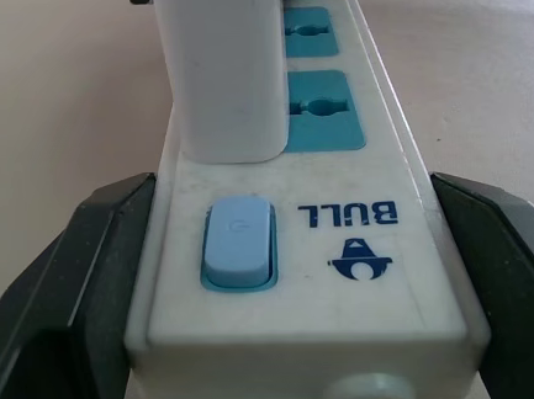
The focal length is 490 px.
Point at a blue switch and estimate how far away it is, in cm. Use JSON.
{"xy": [238, 245], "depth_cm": 8.0}
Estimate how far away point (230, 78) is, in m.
0.09
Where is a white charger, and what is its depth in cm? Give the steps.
Pixel: (218, 27)
Edge pixels: (158, 27), (282, 21)
Apparent size = √((282 − 158)² + (27 − 21)²) = 124 px
Real size ≈ 2.3 cm
Distance from the camera = focal length × real size / apparent size = 490 × 2.3 / 124 = 9.1 cm
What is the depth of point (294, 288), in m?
0.08
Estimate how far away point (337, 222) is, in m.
0.09
